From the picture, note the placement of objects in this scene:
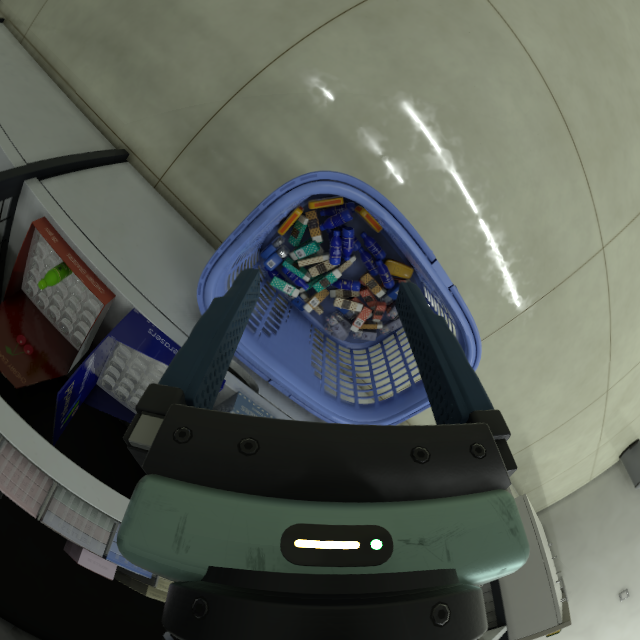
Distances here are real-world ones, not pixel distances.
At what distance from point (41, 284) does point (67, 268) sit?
47mm

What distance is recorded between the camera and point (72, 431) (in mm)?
377

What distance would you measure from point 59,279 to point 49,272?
0.70 inches

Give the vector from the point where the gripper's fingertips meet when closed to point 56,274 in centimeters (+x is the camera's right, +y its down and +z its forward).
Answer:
(-34.0, -3.9, 9.0)

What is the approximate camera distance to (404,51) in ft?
1.16

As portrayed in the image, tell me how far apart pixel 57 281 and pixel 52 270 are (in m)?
0.02

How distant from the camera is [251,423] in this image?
0.199 feet

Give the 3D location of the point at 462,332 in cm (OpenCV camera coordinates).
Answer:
(22.2, 1.9, 41.3)

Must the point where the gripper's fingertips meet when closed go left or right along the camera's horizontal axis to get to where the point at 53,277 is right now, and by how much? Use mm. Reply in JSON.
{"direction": "left", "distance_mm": 341}

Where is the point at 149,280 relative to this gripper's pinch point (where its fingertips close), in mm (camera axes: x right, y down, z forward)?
(-258, -40, 209)

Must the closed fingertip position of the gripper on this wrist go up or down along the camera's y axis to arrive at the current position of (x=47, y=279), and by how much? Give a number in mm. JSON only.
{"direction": "up", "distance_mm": 32}

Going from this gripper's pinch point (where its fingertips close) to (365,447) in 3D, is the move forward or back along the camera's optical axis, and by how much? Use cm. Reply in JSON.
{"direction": "back", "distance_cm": 11.0}

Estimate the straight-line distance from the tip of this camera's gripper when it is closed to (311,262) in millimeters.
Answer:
398

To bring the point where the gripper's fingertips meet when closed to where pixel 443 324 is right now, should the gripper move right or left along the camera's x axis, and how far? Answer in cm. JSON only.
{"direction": "right", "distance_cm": 5.1}

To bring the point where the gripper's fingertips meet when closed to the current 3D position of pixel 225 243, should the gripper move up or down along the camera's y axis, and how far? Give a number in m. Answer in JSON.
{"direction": "up", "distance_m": 0.078}

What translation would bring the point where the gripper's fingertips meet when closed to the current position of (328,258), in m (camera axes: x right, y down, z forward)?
(0.011, -0.100, 0.383)

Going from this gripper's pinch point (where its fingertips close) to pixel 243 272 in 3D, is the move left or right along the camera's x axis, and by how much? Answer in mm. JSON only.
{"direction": "left", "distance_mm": 48}

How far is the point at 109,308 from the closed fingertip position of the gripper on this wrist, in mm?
344

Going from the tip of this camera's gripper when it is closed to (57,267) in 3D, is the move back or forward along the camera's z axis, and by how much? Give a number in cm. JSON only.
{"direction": "forward", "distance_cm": 9.4}

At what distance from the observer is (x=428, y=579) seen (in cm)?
2.8
